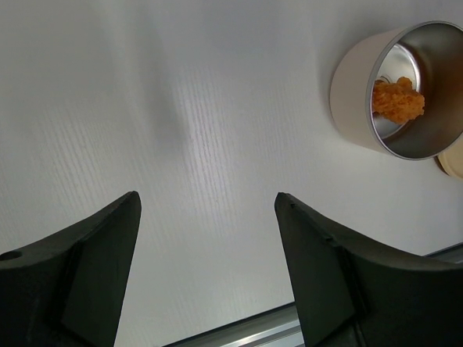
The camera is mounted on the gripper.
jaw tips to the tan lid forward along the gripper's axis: 5.5 in
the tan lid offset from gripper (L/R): right 10.7 in
